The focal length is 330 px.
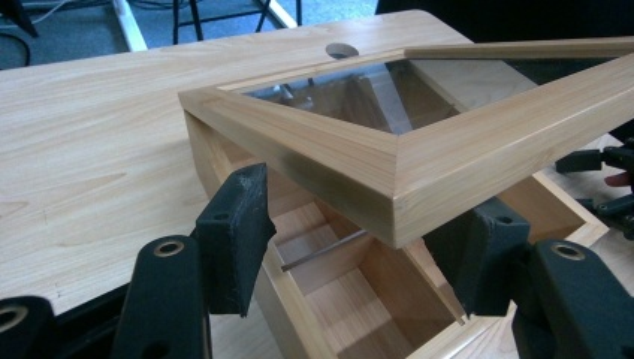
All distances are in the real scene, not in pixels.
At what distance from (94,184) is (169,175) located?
0.06 metres

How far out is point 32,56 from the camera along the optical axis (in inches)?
49.83

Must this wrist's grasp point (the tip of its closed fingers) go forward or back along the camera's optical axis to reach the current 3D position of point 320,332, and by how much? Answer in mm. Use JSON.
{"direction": "forward", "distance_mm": 31}

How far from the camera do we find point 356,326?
0.23 m

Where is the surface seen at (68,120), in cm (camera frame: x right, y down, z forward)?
(-24.7, -5.9, 31.9)

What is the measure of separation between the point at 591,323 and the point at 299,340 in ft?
0.39

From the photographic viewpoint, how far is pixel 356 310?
0.24 metres

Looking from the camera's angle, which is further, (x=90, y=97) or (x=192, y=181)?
(x=90, y=97)

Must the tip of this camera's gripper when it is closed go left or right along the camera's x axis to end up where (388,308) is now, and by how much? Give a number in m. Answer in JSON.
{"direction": "right", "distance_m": 0.043}

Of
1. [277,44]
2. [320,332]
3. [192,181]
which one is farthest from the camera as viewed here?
[277,44]

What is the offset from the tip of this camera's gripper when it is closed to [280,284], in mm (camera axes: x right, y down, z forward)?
(-27, 43, 43)

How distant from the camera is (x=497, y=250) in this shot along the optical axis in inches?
2.87

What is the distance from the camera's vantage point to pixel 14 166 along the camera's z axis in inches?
10.93

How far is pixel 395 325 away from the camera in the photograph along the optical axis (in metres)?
0.23

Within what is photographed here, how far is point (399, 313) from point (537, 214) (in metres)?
0.14

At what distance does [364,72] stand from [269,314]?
0.754ft

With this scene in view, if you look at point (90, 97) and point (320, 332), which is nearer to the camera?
point (320, 332)

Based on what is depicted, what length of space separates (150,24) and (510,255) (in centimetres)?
183.3

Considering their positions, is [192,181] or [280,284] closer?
[280,284]

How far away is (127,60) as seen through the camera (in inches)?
15.40

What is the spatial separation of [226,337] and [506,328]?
20.9cm

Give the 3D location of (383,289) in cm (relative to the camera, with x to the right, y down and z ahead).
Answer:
(4.8, 7.9, 23.3)

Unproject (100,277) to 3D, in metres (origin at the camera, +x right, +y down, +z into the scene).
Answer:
(-0.155, 0.070, 0.231)

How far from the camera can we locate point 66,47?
4.364ft

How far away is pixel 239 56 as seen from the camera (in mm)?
432

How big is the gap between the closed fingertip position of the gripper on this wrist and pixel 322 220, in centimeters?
16.9

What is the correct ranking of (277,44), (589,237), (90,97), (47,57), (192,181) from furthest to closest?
(47,57) > (277,44) > (90,97) > (192,181) > (589,237)
